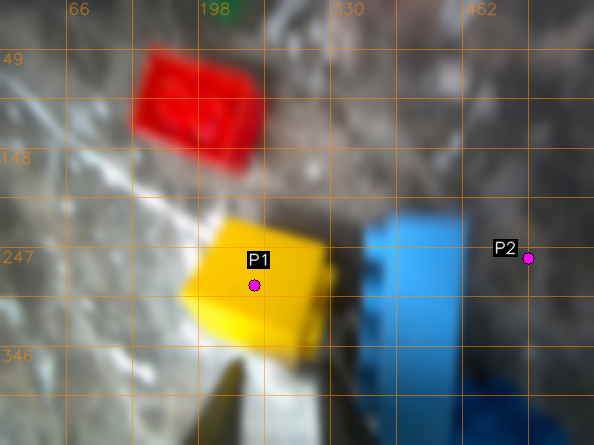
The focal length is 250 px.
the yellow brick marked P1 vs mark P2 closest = The yellow brick marked P1
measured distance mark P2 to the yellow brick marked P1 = 9.7 centimeters
